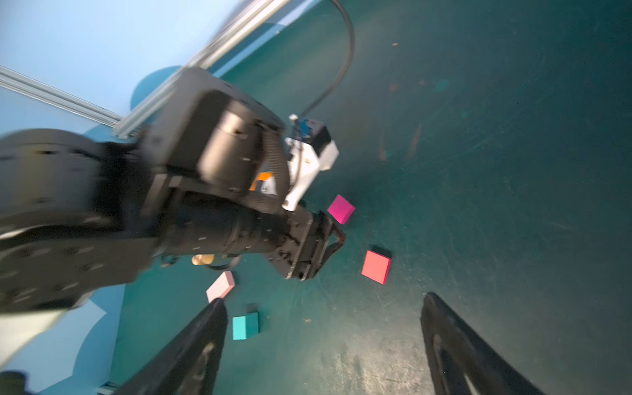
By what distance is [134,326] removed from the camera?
57.1cm

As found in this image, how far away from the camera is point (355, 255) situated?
0.321 m

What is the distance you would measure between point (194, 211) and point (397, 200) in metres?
0.250

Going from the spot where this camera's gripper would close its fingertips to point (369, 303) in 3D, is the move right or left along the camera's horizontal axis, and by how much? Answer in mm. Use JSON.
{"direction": "right", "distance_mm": 69}

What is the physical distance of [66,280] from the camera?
113mm

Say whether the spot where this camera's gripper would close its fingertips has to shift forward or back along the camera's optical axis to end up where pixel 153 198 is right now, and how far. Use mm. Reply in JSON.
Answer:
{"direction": "forward", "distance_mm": 30}

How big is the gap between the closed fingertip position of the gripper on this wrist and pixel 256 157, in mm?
104

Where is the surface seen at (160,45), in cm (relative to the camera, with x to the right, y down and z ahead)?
(-40.4, -32.6, 56.6)

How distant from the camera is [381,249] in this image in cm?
30.4

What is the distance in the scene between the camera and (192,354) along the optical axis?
7.2cm

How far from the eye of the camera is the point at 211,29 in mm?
546

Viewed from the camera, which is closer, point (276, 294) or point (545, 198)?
point (545, 198)

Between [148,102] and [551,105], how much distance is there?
87.3 cm

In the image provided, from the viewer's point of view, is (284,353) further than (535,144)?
Yes

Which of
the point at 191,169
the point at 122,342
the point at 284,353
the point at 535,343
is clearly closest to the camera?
the point at 191,169

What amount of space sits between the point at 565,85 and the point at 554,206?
12.9cm

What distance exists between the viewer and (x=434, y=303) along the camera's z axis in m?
0.086

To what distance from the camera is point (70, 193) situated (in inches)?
3.87

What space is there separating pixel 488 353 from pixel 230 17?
2.202ft

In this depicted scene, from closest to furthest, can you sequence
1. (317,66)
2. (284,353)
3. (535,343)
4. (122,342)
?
(535,343)
(284,353)
(317,66)
(122,342)

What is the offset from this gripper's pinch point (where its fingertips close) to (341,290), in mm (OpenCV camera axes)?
(33, 95, 225)

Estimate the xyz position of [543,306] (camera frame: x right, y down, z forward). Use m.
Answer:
(0.216, 0.112, 0.214)

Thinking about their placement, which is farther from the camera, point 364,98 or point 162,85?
point 162,85

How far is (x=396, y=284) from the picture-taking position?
0.932 feet

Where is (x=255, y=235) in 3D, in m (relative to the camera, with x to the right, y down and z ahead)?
(-0.056, 0.044, 0.197)

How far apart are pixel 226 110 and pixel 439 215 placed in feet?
0.865

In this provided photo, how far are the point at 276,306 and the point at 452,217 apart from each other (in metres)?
0.294
